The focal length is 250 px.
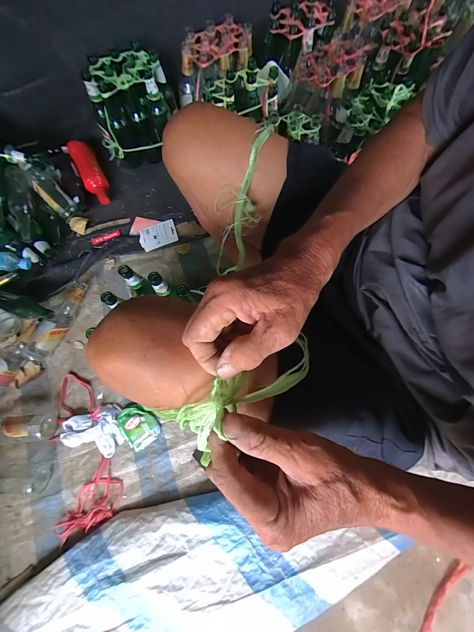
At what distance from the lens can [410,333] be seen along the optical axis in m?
0.271

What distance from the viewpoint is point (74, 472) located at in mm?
713

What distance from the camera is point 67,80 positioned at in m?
0.921

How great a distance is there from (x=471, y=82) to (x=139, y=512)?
953mm

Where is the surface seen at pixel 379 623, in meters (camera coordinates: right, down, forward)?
(0.346, 0.747, 0.605)

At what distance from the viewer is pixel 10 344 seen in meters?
0.827

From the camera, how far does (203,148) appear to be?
342 millimetres

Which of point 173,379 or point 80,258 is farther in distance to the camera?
point 80,258

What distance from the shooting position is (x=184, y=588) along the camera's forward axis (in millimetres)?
584

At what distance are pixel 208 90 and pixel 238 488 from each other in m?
0.979

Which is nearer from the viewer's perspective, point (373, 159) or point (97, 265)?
point (373, 159)

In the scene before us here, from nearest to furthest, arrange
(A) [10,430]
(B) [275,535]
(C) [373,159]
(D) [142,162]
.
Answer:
(B) [275,535]
(C) [373,159]
(A) [10,430]
(D) [142,162]

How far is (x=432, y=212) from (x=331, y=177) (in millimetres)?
169

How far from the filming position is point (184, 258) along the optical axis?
872 millimetres

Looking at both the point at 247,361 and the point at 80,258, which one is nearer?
the point at 247,361

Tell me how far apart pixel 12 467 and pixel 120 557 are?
0.418 metres

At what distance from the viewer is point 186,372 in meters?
0.239

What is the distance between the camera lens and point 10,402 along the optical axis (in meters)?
0.794

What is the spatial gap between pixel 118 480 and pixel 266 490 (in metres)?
0.707

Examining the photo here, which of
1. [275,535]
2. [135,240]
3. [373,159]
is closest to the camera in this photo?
[275,535]

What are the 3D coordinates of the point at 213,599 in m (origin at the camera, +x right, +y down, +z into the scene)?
(-0.054, 0.649, 0.571)

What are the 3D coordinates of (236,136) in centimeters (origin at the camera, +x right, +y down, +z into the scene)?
(0.0, -24.9, 34.6)

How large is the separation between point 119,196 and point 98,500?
1.031m
